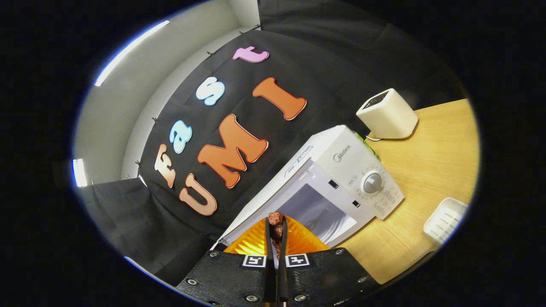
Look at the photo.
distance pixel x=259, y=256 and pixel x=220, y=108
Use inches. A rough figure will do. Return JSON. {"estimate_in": 32}
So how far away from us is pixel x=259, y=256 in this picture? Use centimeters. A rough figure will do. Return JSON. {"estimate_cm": 6}
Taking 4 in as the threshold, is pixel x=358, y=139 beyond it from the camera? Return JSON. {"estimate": true}
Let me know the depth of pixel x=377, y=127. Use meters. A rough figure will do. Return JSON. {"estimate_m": 0.38}
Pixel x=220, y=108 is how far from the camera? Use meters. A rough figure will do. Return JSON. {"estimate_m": 0.71}
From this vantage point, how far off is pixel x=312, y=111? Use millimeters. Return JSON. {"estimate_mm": 648}
